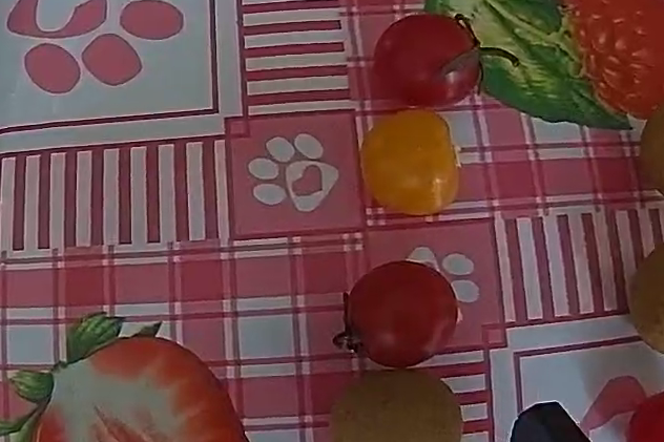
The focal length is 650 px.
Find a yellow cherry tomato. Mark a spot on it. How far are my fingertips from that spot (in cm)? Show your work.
Where the fingertips would meet: pixel (236, 387), depth: about 13.1 cm
Yellow cherry tomato: pixel (409, 162), depth: about 12.7 cm
Forward = object depth - fingertip depth = 12.7 - 13.1 = -0.4 cm
Right of the fingertips: about 3.5 cm
Down from the fingertips: about -4.6 cm
Total distance = sqrt(forward^2 + right^2 + down^2) = sqrt((-0.4)^2 + 3.5^2 + (-4.6)^2) = 5.8 cm
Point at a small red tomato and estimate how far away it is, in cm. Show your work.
Location: (402, 309)
Edges: (379, 364), (421, 263)
Size in pixels = sqrt((421 - 379)^2 + (364 - 263)^2) = 109 px
True size: about 2.1 cm
Distance = focal length * true size / size in pixels = 650 * 2.1 / 109 = 12.5 cm
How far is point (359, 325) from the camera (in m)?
0.122
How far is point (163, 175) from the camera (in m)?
0.148
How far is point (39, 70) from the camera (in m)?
0.157
